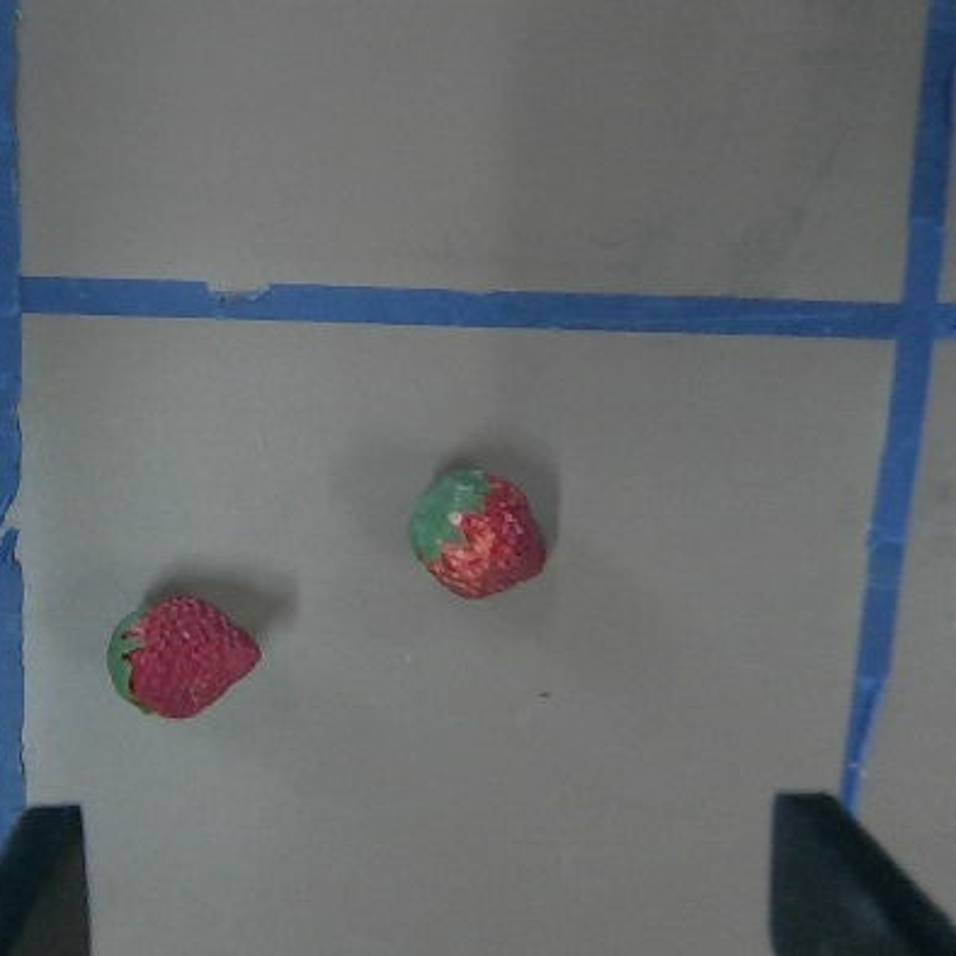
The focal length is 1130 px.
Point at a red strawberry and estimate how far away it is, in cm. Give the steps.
Location: (178, 653)
Opposite edges: (131, 700), (220, 611)
Span in pixels = √((220 - 131)² + (700 - 611)²) = 126 px
Physical span ≈ 3.1 cm
Distance = focal length · physical span / span in pixels = 1130 · 3.1 / 126 = 27.8 cm
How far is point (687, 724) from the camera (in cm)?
31.7
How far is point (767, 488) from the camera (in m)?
0.306
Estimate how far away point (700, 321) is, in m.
0.299
